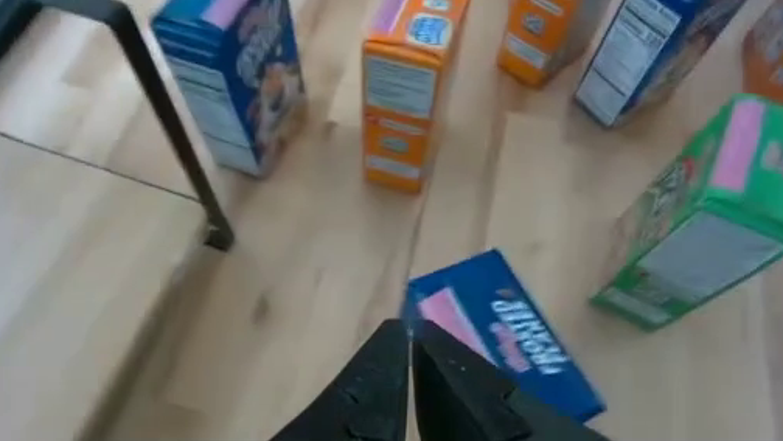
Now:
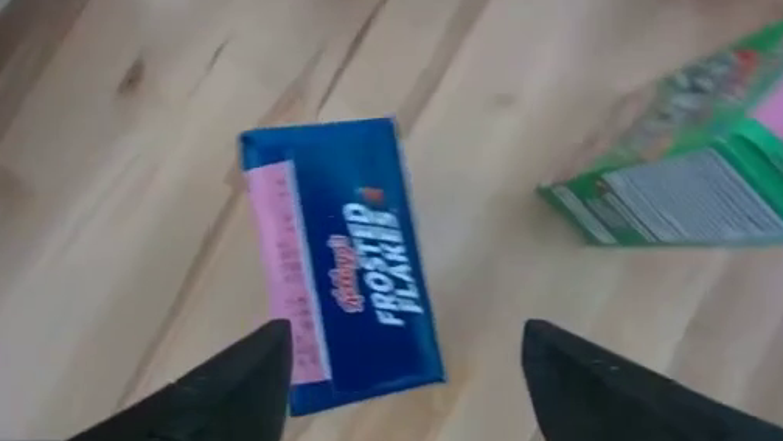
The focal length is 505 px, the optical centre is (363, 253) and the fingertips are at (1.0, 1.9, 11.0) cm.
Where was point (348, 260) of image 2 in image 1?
[507, 337]
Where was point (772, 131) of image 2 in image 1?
[729, 188]
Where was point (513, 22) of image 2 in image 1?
[518, 195]
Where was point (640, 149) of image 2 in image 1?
[654, 235]
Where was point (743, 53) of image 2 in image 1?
[684, 159]
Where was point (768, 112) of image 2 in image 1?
[720, 179]
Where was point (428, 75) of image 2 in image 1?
[473, 244]
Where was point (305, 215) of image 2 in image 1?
[469, 316]
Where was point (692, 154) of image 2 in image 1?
[689, 220]
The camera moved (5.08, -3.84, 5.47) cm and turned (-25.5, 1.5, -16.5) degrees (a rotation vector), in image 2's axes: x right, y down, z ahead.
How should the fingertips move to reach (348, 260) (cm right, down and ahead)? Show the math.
In image 1: (507, 337)
Lens distortion: small
Corrected for the turn = (507, 337) rotated by (25.5, -1.5, 16.5) degrees = (497, 148)
Parallax in x = 497 - 348 = 149 px
Pixels from centre = 497 - 363 = 134 px
Depth = (focal length * move right - pixels from centre * move ahead) / parallax = (505 * 5.08 - 134 * 5.47) / 149 = (2565.4 - 732.98) / 149 = 1832.42 / 149 = 12.3 cm
Right of the camera = (x - centre x) * depth / focal length = (348 - 363) * 12.3 / 505 = -0.4 cm
Down from the camera = (y - centre y) * depth / focal length = (260 - 253) * 12.3 / 505 = 0.2 cm
Offset = (right, down, depth) - fingertips = (-0.4, 0.2, 12.3) - (1.0, 1.9, 11.0) = (-1.4, -1.7, 1.3) cm
Would closing now pinch that exact spot? no
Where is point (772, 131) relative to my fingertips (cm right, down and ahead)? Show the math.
In image 1: (729, 188)
Lens distortion: small
Corrected for the turn = (729, 188) rotated by (25.5, -1.5, 16.5) degrees = (789, 62)
Parallax in y = 62 - 131 = -69 px
Pixels from centre = 62 - 253 = -191 px
Depth = (focal length * move down - pixels from centre * move ahead) / parallax = (505 * (-3.84) - (-191) * 5.47) / (-69) = (-1939.2 - (-1044.77)) / (-69) = -894.43 / (-69) = 13.0 cm
Right of the camera ~ 10.7 cm
Down from the camera ~ -3.2 cm
Offset = (right, down, depth) - fingertips = (10.7, -3.2, 13.0) - (1.0, 1.9, 11.0) = (9.7, -5.1, 2.0) cm
Would closing now pinch that exact spot? no
